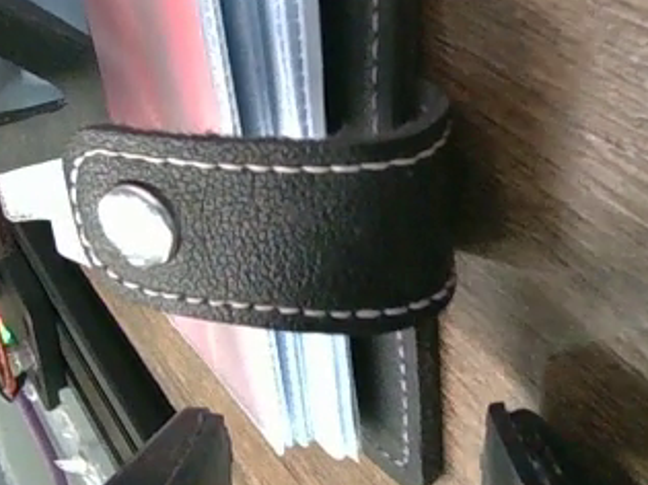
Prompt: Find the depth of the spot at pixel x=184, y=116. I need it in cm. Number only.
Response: 11.3

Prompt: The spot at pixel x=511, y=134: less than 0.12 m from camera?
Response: yes

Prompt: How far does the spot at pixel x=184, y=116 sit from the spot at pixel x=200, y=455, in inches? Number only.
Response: 1.9

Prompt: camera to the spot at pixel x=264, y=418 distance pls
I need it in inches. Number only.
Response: 5.2

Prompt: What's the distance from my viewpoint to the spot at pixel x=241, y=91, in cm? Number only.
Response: 10.0

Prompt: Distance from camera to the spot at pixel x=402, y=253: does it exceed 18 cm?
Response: no

